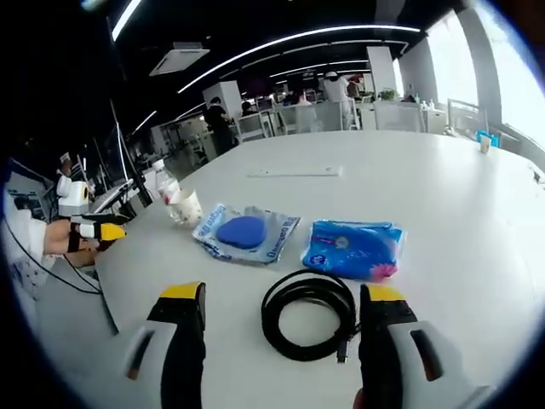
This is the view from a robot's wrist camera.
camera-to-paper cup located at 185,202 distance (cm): 35.1
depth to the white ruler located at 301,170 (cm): 53.2
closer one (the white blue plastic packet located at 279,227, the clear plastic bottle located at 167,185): white blue plastic packet
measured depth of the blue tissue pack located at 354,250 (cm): 23.1
